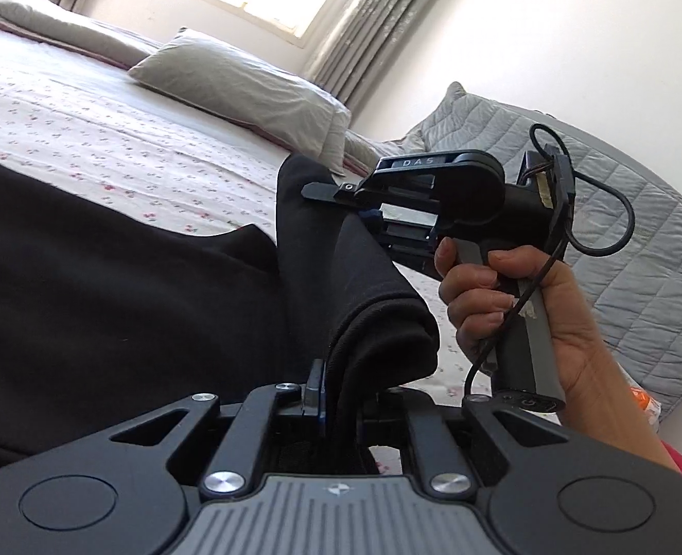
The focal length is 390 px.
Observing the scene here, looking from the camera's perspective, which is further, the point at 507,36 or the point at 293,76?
the point at 507,36

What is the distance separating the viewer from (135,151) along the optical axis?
441mm

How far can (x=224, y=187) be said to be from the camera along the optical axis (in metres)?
0.495

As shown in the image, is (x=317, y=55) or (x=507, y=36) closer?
(x=507, y=36)

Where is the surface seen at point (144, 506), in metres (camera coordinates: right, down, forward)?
(-0.033, 0.038, 0.050)

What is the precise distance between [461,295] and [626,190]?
119.9 cm

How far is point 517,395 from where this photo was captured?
0.185m

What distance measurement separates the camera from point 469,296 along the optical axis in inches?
8.68

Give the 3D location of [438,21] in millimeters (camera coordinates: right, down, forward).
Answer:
(677, -1787, 2184)

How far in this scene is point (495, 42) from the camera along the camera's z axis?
1.713 meters

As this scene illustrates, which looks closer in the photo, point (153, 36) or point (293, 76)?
point (293, 76)

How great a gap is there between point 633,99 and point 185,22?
8.139ft

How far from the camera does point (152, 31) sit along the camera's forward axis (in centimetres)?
185.1

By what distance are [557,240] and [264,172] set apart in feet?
1.901

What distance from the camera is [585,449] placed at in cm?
6.1

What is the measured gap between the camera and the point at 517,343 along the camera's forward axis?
198mm

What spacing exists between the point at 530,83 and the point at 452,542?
194.5cm

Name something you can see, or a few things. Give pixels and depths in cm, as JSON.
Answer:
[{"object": "cherry-print bed sheet", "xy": [92, 125], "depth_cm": 42.7}, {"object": "grey quilted blanket", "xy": [668, 273], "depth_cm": 81.4}]
